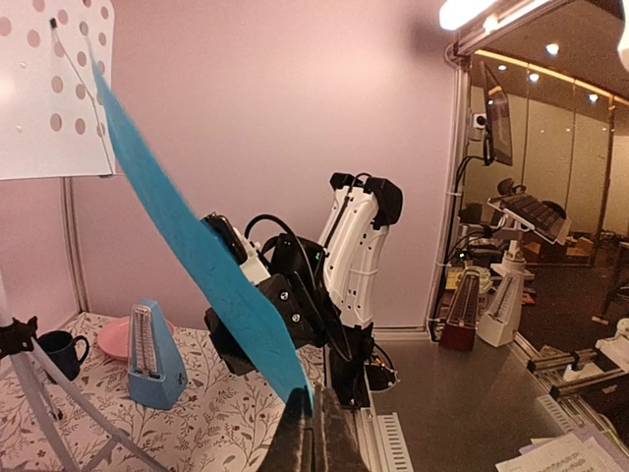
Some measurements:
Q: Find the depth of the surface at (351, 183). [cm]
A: Roughly 53.3 centimeters from the viewpoint.
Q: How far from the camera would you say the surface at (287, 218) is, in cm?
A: I'd say 80.2 centimeters.
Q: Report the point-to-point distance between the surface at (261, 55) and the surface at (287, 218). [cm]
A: Just about 39.8 centimeters.
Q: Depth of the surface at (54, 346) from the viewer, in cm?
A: Somewhere near 55.1 centimeters.
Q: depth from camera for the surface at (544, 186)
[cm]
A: Estimated at 338.8 centimeters.
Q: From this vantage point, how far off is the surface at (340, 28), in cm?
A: The depth is 69.2 centimeters.
